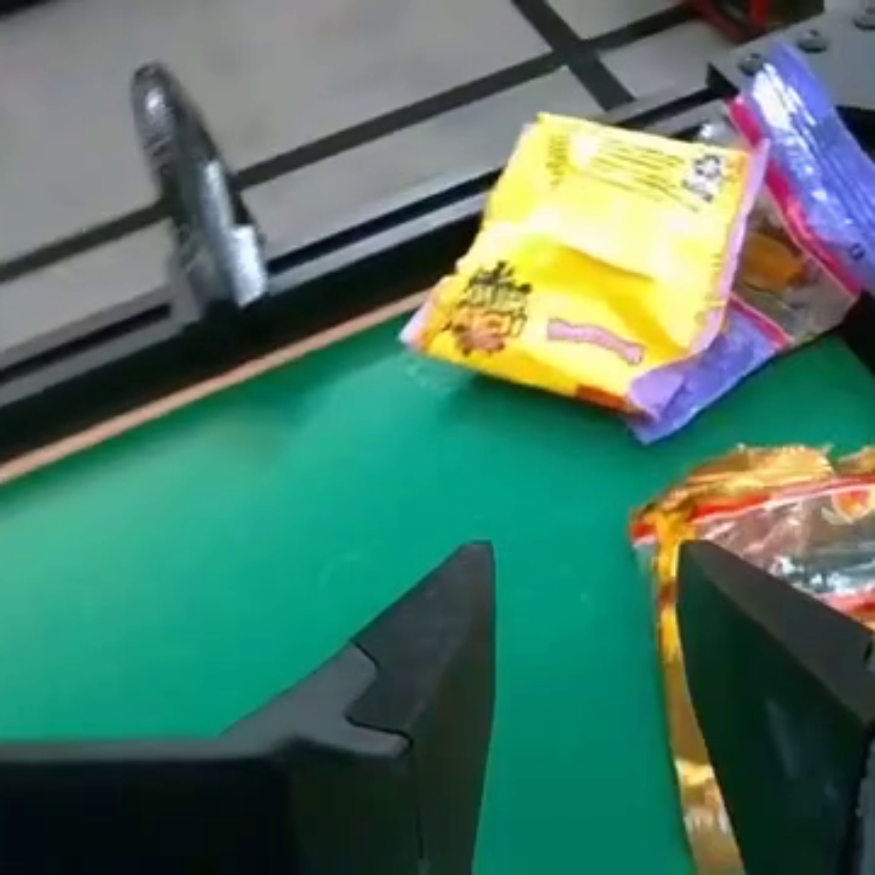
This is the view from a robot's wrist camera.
In this photo, the way the yellow candy packet at (577,305) must go, left or right, to reach the gold packet at (827,518) is right.
Toward the gold packet at (827,518), the yellow candy packet at (577,305) must move in the image in this vertical direction: down.
